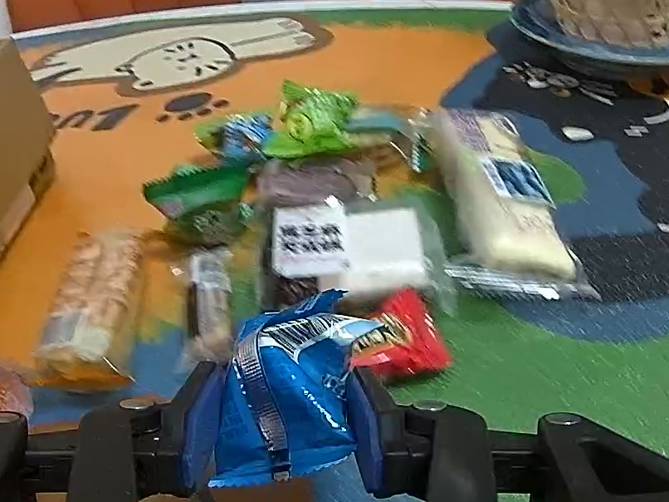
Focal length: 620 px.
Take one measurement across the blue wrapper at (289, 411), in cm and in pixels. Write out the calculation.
Real span ≈ 4.5 cm
Endpoints: (274, 480), (316, 296)
Span in pixels = √((316 − 274)² + (480 − 296)²) = 189 px
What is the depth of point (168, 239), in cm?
32.1
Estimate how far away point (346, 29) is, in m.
0.533
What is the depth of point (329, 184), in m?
0.301
